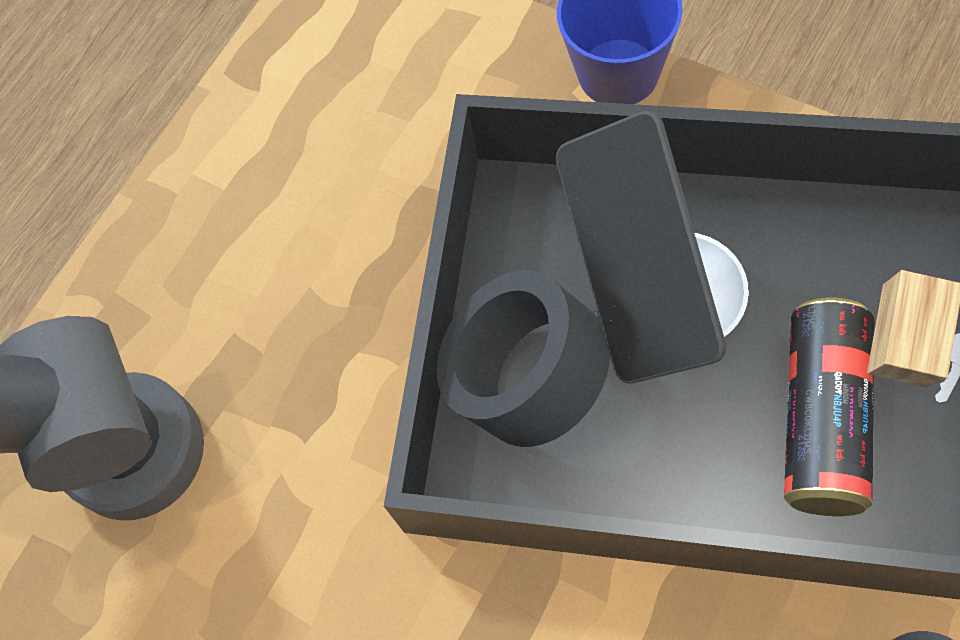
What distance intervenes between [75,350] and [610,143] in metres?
0.353

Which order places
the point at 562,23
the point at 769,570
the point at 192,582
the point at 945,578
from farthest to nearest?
the point at 562,23 > the point at 192,582 > the point at 769,570 > the point at 945,578

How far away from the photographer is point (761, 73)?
1.929 meters

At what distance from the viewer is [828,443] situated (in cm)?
69.4

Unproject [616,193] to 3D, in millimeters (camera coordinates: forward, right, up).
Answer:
(709, 86, 80)

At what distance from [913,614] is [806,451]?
0.123 meters

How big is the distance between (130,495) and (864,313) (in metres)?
0.498

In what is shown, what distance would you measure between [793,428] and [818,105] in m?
1.306

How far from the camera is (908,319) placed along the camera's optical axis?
68.6 cm

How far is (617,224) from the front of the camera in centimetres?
71.2

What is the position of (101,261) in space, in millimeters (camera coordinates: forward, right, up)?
(867, -291, 45)

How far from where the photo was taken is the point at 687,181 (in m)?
0.835

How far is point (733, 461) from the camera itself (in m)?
0.750

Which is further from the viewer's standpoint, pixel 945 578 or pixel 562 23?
pixel 562 23

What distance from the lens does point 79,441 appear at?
2.165 feet

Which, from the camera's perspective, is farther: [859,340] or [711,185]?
[711,185]

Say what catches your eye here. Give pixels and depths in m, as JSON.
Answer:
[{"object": "can", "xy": [830, 409], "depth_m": 0.702}]

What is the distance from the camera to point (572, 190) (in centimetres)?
72.8
